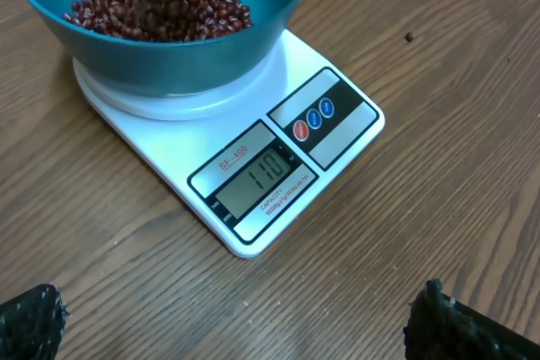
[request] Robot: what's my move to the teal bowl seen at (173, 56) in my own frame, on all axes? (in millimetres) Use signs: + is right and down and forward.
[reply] -32, -47, 108
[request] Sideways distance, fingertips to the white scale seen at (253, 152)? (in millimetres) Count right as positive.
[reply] 7
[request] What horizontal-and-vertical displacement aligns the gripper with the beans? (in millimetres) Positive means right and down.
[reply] -57, -68
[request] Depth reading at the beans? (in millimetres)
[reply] 243
